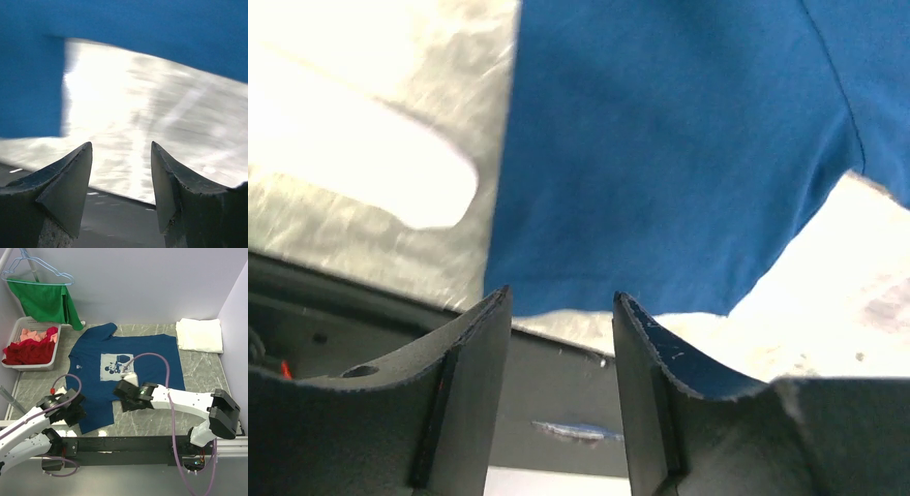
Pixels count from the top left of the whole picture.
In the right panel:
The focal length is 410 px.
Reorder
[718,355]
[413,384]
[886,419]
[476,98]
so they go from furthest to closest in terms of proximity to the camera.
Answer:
1. [718,355]
2. [476,98]
3. [413,384]
4. [886,419]

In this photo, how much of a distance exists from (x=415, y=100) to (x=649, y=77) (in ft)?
0.305

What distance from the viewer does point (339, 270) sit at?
183 millimetres

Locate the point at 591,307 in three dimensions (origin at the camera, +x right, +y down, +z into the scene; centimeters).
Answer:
(0.8, 3.3, 23.3)

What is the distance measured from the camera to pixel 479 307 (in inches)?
4.80

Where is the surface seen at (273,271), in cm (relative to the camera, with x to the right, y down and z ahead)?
(-13.2, 0.9, 17.3)

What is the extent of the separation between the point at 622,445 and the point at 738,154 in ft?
0.796

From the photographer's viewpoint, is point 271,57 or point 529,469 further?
point 529,469

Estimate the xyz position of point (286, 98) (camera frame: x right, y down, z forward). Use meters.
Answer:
(-0.092, -0.048, 0.127)

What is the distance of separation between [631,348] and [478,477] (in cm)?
5.2

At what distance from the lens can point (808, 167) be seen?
211 mm

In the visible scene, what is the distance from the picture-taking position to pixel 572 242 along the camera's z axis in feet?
0.667

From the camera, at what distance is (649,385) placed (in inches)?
2.93

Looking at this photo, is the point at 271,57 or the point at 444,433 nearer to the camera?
the point at 444,433

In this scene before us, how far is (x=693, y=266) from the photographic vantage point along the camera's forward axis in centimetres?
23.5

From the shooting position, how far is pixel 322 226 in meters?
0.170

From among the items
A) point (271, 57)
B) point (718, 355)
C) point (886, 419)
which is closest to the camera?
point (886, 419)

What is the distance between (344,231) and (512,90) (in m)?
0.094

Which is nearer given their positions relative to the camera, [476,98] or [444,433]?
[444,433]

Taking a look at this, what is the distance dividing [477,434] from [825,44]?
0.205 m

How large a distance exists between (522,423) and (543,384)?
3.9cm

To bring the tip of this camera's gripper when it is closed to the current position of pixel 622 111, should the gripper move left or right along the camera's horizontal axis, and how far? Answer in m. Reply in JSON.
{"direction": "right", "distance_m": 0.025}

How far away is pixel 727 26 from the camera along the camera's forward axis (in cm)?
16.1

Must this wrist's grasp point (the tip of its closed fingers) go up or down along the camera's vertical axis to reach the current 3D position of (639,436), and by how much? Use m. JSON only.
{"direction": "down", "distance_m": 0.023}

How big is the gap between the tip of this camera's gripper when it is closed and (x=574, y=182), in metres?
0.061

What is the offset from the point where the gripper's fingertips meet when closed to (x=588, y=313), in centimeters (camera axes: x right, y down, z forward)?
(1.2, 1.9, 8.7)

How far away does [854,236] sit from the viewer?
0.255 m
